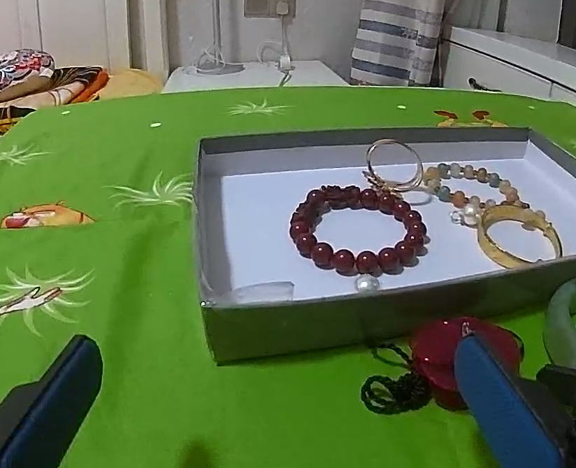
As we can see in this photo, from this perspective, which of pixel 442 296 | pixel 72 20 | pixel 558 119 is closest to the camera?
pixel 442 296

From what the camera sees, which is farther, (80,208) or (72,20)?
(72,20)

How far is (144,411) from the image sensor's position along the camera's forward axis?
0.15 metres

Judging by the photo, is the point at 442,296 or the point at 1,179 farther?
the point at 1,179

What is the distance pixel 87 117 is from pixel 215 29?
40.80 inches

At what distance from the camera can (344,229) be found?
0.832 feet

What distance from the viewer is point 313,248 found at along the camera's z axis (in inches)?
8.83

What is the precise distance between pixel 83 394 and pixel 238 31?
143.8cm

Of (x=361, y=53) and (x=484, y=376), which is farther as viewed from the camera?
(x=361, y=53)

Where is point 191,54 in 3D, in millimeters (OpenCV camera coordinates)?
(-325, -607, 1350)

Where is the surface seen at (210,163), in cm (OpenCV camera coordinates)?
(-5.4, -4.9, 29.8)

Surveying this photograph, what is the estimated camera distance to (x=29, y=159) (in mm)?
344

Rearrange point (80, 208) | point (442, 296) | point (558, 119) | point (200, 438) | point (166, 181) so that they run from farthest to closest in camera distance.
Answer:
1. point (558, 119)
2. point (166, 181)
3. point (80, 208)
4. point (442, 296)
5. point (200, 438)

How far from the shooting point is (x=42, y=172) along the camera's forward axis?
32.2 centimetres

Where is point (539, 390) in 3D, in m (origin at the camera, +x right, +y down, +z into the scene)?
(0.057, 0.036, 0.081)

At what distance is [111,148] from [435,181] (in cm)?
27.5

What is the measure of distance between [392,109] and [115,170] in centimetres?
30.6

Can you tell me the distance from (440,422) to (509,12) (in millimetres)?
1159

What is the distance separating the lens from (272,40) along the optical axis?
137.2 centimetres

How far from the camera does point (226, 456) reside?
13.9 centimetres

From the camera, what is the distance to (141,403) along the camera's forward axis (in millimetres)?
155

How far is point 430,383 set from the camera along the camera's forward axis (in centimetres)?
15.0

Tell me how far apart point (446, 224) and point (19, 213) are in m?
0.29
